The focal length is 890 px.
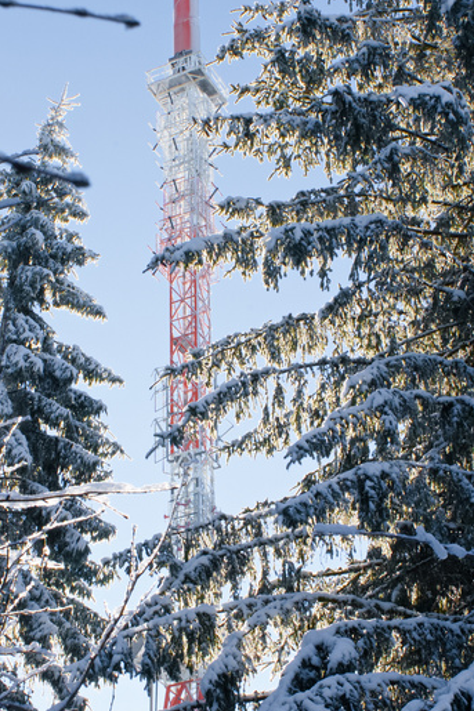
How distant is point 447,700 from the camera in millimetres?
4189

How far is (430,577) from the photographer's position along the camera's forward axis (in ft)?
19.6

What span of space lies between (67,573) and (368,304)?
6813 millimetres

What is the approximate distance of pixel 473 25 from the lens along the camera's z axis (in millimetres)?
6202

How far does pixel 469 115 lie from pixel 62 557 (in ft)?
26.5

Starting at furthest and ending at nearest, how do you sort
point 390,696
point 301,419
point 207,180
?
point 207,180
point 301,419
point 390,696

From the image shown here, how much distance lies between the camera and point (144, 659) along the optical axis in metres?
5.17

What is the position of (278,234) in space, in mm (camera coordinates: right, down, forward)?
(282, -833, 6100)

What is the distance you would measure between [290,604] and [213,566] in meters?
0.56

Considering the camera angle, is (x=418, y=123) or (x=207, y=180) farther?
(x=207, y=180)

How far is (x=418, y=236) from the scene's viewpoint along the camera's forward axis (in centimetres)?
658

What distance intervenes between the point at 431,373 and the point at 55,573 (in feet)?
24.4

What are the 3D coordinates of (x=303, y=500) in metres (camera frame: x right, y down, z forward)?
(0.40, 0.87, 5.37)

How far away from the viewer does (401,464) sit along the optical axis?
5.34 metres

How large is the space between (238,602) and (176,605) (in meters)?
0.42

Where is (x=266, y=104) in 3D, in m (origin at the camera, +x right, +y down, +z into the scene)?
(0.25, -2.18, 7.72)

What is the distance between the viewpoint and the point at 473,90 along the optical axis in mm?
6874

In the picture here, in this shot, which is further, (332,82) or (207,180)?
(207,180)

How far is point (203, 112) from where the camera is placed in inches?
839

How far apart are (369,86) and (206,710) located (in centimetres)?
455

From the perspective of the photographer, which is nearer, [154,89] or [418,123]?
[418,123]

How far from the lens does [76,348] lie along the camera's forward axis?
1318 centimetres

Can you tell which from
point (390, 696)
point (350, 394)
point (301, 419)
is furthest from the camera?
point (301, 419)
